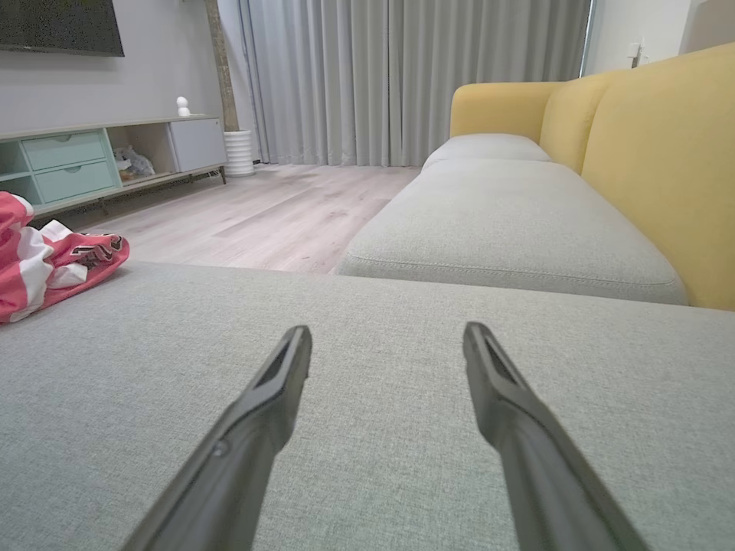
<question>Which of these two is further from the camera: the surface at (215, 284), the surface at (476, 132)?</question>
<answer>surface at (476, 132)</answer>
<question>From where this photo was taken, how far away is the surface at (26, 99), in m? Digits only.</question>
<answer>2.04</answer>
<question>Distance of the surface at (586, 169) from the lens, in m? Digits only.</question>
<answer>1.35</answer>
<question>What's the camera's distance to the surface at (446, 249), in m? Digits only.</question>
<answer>0.62</answer>
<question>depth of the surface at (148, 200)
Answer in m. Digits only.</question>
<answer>2.64</answer>
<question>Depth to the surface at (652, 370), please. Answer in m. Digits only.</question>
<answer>0.27</answer>
